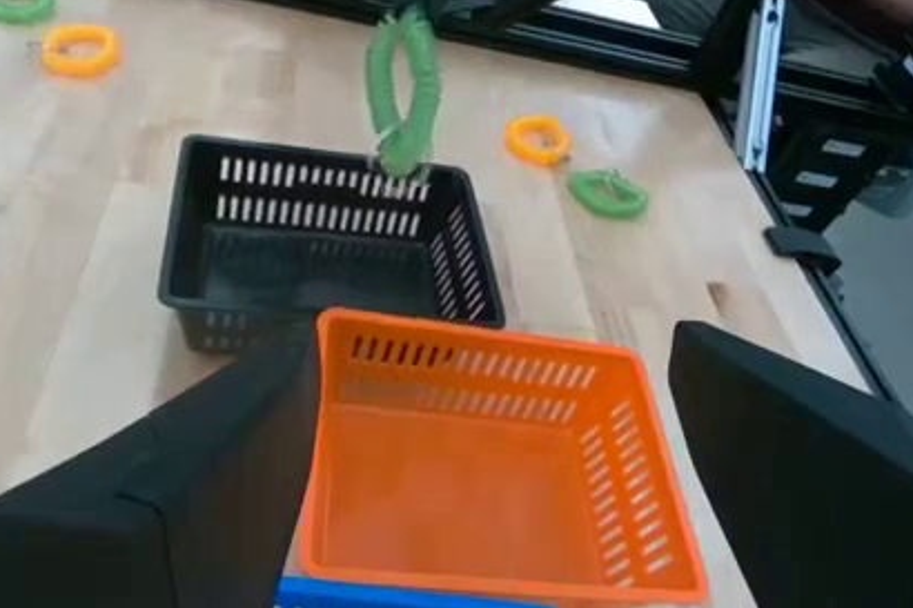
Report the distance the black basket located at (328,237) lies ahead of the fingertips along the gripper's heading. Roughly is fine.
29 centimetres along the approach axis.
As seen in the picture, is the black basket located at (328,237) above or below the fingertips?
In the picture, the black basket located at (328,237) is above the fingertips.
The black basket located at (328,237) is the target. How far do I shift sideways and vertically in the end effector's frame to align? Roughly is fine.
Move 7 centimetres to the left and 10 centimetres down.
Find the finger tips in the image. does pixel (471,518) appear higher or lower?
Pixel (471,518) is lower in the image.
